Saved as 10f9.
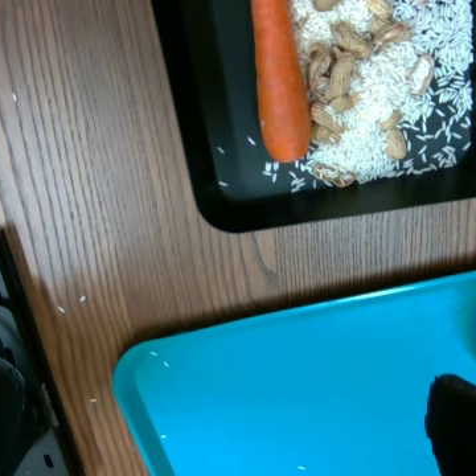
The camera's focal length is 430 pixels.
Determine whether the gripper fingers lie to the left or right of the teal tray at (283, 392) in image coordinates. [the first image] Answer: left
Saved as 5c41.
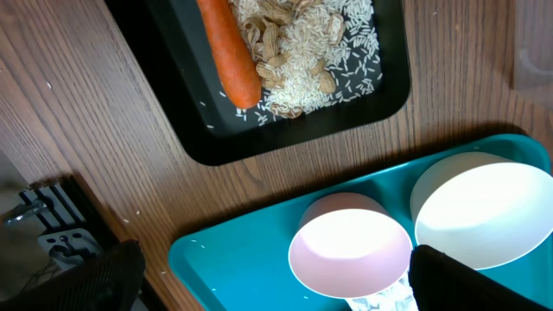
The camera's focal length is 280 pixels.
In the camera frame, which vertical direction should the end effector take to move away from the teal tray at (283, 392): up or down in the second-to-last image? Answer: up
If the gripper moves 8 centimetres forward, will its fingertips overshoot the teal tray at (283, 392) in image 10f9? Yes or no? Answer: No.
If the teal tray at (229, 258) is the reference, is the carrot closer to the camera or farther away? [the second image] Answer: closer
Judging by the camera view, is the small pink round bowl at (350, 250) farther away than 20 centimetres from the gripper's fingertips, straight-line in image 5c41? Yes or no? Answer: Yes.
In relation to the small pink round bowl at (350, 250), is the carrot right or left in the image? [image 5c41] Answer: left
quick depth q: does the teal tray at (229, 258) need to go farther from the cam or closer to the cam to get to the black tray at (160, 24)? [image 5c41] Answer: closer
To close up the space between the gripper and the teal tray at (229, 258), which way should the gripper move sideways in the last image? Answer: left
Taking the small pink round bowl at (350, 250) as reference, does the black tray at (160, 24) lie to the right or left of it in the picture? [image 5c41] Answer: left
